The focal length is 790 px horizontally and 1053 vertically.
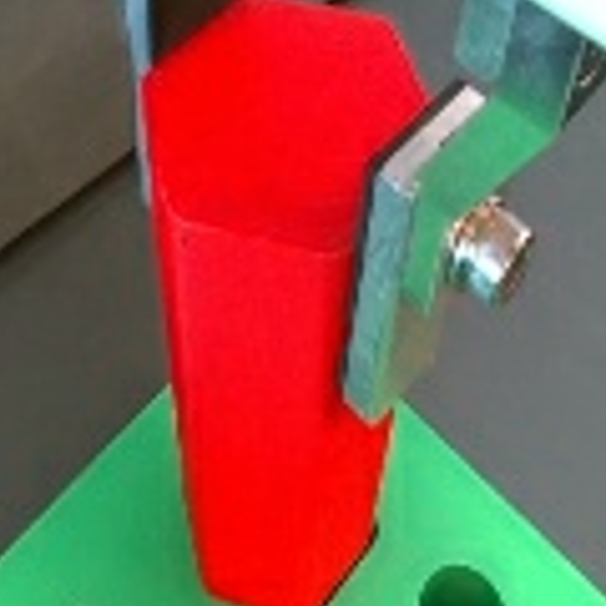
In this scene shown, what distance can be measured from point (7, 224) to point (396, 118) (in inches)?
9.09

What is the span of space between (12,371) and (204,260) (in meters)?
0.192

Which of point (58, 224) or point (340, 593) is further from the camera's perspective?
point (58, 224)

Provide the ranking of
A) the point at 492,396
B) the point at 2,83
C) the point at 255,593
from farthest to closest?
the point at 2,83, the point at 492,396, the point at 255,593

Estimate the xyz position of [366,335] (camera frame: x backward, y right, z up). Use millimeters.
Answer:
(-125, 10, -4)

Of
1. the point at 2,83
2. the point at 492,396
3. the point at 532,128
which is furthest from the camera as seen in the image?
the point at 2,83

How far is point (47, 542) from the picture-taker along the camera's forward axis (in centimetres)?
20.2

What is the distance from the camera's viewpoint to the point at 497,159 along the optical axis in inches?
4.43

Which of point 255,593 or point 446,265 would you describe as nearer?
point 446,265

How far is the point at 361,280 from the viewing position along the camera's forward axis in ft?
0.403

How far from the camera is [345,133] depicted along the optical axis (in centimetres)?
13.5

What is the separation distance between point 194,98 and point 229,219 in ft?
0.079

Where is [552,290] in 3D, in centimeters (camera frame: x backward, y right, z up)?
(-32.6, 9.8, 0.3)

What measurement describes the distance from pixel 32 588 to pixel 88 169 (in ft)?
0.593

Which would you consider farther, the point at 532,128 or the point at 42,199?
the point at 42,199

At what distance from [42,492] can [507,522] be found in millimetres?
154

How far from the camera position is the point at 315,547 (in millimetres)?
169

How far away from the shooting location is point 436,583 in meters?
0.211

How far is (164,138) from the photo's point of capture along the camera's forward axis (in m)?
0.132

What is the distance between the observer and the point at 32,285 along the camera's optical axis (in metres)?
0.315

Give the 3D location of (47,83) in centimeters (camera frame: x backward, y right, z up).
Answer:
(-33.2, -10.7, 6.9)

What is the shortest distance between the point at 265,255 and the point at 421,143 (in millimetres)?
26

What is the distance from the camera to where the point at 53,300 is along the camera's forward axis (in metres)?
0.311
